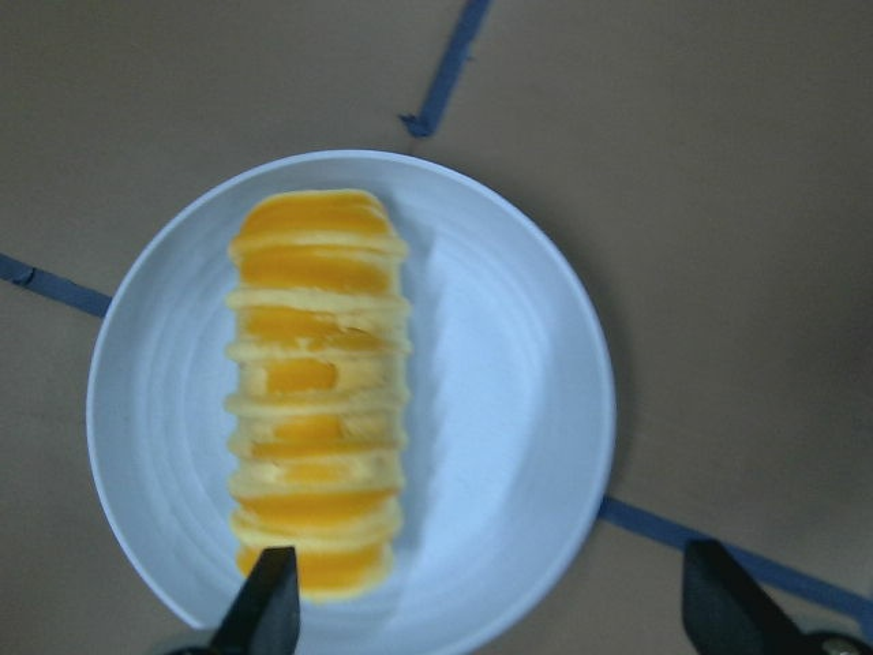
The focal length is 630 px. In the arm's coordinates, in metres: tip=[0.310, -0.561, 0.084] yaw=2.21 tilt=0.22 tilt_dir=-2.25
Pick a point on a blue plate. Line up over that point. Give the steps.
Blue plate: pixel (539, 410)
Where the gripper would land: (484, 495)
Error right in the picture ≈ 0.023 m
Error up in the picture ≈ 0.034 m
Picture right, in the arm's axes = (cos(yaw), sin(yaw)) = (cos(2.21), sin(2.21)) = (-0.597, 0.803)
Picture up, in the arm's axes = (-sin(yaw), cos(yaw)) = (-0.803, -0.597)
Move = error right * picture right + error up * picture up = 0.023 * (-0.597, 0.803) + 0.034 * (-0.803, -0.597) = (-0.041, -0.002) m
New position = tip + move = (0.310, -0.561) + (-0.041, -0.002) = (0.269, -0.563) m
Distance to move = sqrt((-0.041)^2 + (-0.002)^2) = 0.041 m
Lined up already (within 0.02 m)? 0.041 >= 0.02, so no
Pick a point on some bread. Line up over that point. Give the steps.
Bread: pixel (315, 395)
Where the gripper would land: (484, 495)
Error right in the picture ≈ -0.056 m
Error up in the picture ≈ 0.042 m
Picture right, in the arm's axes = (cos(yaw), sin(yaw)) = (cos(2.21), sin(2.21)) = (-0.597, 0.803)
Picture up, in the arm's axes = (-sin(yaw), cos(yaw)) = (-0.803, -0.597)
Move = error right * picture right + error up * picture up = -0.056 * (-0.597, 0.803) + 0.042 * (-0.803, -0.597) = (0.000, -0.070) m
New position = tip + move = (0.310, -0.561) + (0.000, -0.070) = (0.310, -0.631) m
Distance to move = sqrt(0.000^2 + (-0.070)^2) = 0.070 m
Lined up already (within 0.02 m)? 0.070 >= 0.02, so no
